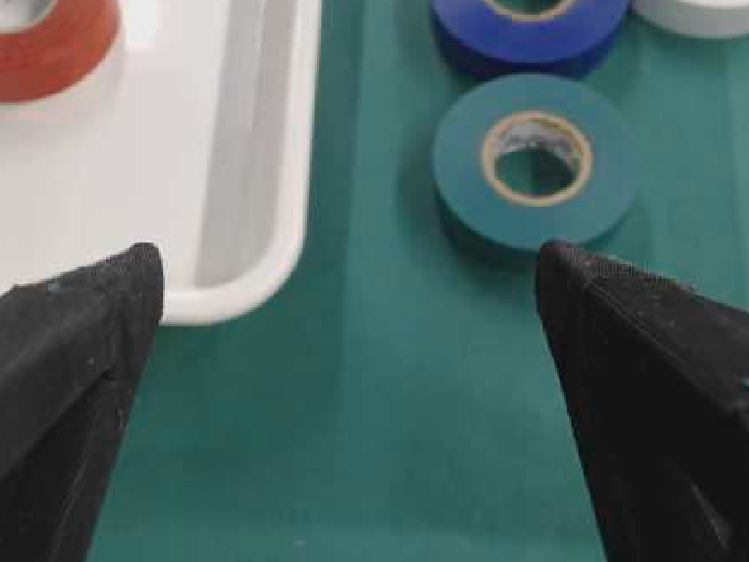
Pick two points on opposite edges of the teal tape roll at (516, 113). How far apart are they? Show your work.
Real span ≈ 7.1 cm
Edge pixels: (439, 194), (630, 132)
Apparent span = √((630 − 439)² + (194 − 132)²) = 201 px
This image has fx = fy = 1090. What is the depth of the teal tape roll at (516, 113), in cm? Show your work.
Distance = focal length × real span / apparent span = 1090 × 7.1 / 201 = 38.5 cm
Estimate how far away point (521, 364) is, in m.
0.362
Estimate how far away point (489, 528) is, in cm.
33.6
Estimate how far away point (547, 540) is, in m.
0.334
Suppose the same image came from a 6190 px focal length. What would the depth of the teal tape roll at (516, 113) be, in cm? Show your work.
Distance = focal length × real span / apparent span = 6190 × 7.1 / 201 = 218.7 cm
